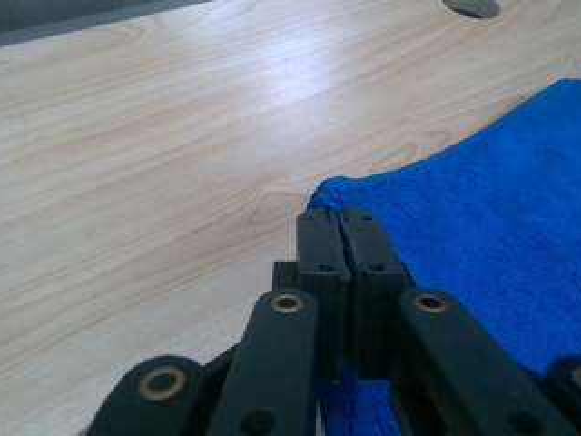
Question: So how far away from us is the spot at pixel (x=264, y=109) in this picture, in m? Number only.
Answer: 0.23

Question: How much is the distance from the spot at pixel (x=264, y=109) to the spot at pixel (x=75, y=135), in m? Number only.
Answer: 0.10

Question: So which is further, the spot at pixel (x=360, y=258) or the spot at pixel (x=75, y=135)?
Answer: spot at pixel (x=75, y=135)

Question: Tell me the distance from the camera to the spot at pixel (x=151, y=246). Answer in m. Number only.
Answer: 0.17

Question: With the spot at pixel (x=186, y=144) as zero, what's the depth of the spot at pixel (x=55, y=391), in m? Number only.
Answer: -0.07

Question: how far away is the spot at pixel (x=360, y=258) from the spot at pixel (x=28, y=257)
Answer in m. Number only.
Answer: 0.15

